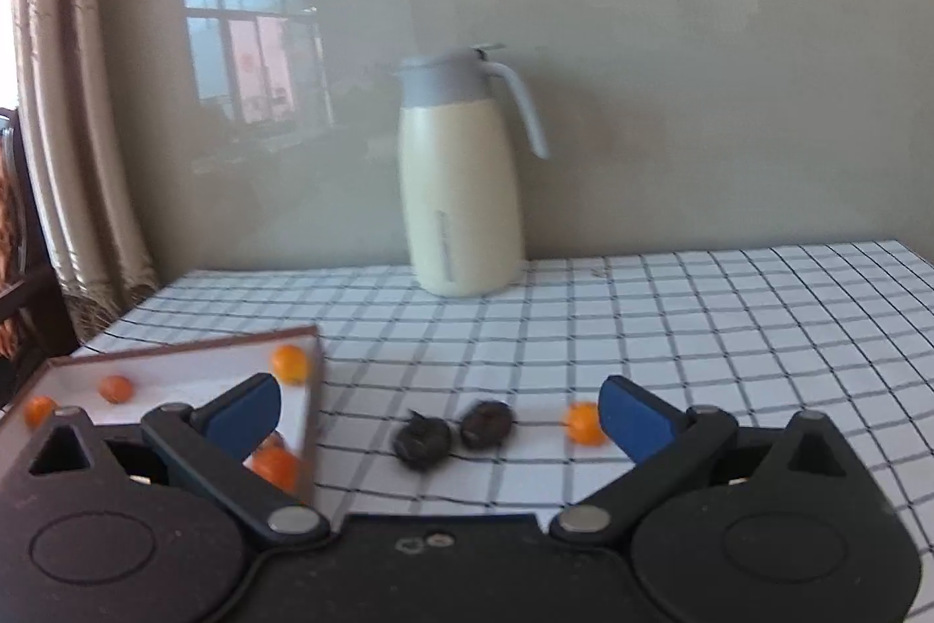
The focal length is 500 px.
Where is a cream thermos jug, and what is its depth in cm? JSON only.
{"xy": [454, 151], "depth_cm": 49.5}
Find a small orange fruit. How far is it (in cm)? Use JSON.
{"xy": [113, 387], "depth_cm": 39.7}
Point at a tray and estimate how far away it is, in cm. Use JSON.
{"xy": [194, 373], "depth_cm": 42.9}
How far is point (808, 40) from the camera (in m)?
0.448
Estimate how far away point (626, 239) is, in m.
0.602
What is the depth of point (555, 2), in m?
0.518
